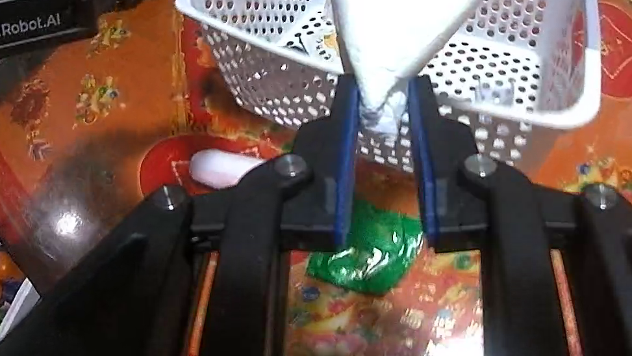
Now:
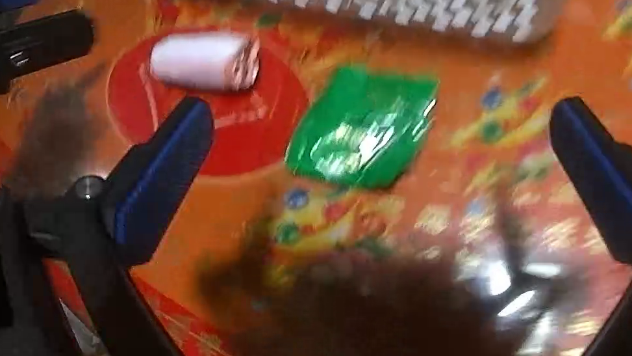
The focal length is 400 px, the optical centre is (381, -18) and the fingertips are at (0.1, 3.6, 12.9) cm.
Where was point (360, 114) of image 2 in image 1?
[367, 240]
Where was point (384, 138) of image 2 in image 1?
[383, 259]
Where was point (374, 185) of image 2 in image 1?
[371, 292]
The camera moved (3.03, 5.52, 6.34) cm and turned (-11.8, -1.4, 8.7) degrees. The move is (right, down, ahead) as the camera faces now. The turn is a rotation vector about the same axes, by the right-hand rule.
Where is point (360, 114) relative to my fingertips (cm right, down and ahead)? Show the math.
Same point in image 1: (367, 240)
Lens distortion: too large to triangulate
Depth ≈ 20.0 cm
Right of the camera ≈ -1.1 cm
Down from the camera ≈ 6.8 cm
Offset = (right, down, depth) − fingertips = (-1.1, 6.8, 20.0) − (0.1, 3.6, 12.9) = (-1.2, 3.2, 7.1) cm
Between the fingers? no
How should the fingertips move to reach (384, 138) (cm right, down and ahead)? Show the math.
Same point in image 1: (383, 259)
Lens distortion: too large to triangulate
Depth ≈ 19.0 cm
Right of the camera ≈ 0.2 cm
Down from the camera ≈ 7.8 cm
Offset = (right, down, depth) − fingertips = (0.2, 7.8, 19.0) − (0.1, 3.6, 12.9) = (0.1, 4.2, 6.1) cm
Between the fingers? no
